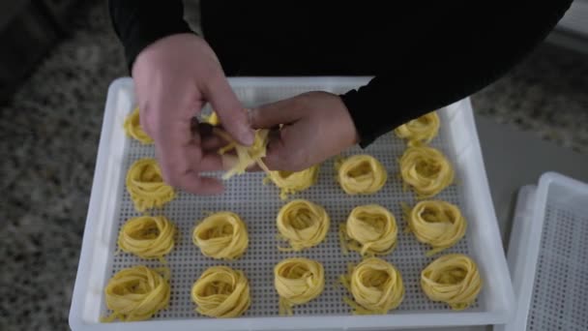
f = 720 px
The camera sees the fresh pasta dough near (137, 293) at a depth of 37.9 inches.
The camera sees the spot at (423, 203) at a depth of 40.9 inches.
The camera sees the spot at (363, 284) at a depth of 38.2 inches.
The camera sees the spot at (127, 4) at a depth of 31.1 inches.
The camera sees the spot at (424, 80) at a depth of 31.1 inches.
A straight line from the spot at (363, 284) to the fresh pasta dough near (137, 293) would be 11.9 inches long.
